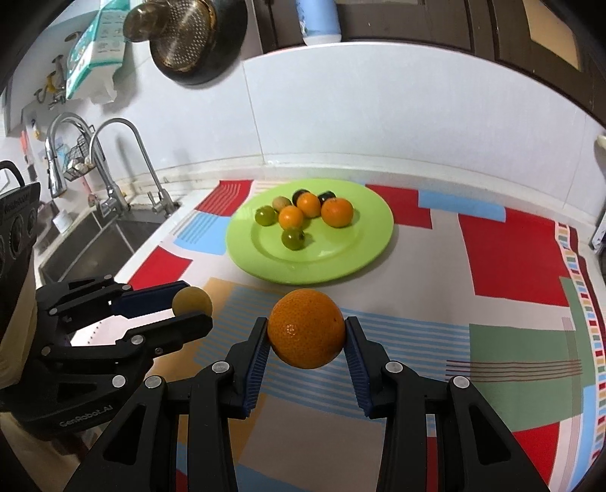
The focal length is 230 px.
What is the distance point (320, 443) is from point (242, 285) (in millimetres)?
184

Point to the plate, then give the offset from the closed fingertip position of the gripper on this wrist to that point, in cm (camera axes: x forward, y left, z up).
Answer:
(363,253), offset (11.8, -6.1, 4.4)

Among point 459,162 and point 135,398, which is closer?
point 135,398

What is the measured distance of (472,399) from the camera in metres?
0.052

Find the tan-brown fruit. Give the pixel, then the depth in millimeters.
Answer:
(192,300), 129 millimeters

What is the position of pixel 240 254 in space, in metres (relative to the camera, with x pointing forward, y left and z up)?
(0.273, 0.080, 0.007)

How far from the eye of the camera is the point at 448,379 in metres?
0.152

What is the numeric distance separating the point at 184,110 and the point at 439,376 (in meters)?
0.587

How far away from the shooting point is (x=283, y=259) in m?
0.272

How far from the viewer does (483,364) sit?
0.152 metres

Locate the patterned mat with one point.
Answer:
(508,265)

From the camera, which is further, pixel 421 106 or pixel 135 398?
pixel 421 106

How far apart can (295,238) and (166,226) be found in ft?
0.961

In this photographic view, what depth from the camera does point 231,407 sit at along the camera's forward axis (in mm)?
63

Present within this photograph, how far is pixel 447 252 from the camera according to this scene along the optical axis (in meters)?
0.252

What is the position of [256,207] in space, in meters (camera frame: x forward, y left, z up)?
(0.346, 0.077, 0.082)

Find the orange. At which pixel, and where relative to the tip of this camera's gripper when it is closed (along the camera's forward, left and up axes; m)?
[306, 327], offset (-0.030, 0.001, 0.007)

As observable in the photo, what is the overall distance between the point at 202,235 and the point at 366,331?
0.928 feet

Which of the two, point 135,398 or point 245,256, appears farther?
point 245,256

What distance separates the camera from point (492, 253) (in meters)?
0.238

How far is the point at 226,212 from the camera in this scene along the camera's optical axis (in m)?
0.383
